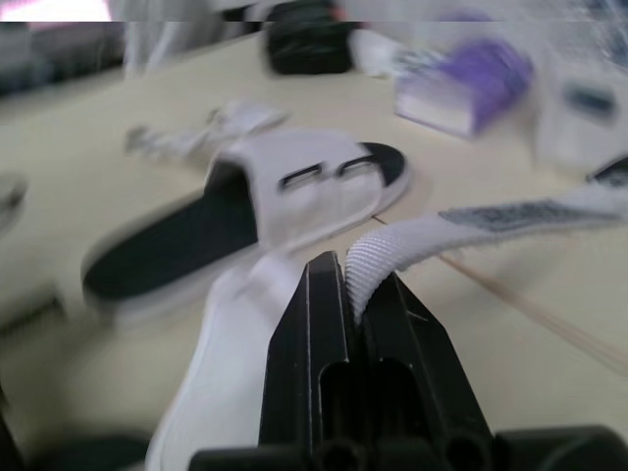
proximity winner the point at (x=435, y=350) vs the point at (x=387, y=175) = the point at (x=435, y=350)
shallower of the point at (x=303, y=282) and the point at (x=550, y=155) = the point at (x=303, y=282)
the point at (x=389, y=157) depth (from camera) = 333 mm
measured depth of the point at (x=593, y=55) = 285 mm
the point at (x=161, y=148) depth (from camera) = 426 mm
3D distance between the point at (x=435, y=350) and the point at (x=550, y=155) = 335 mm
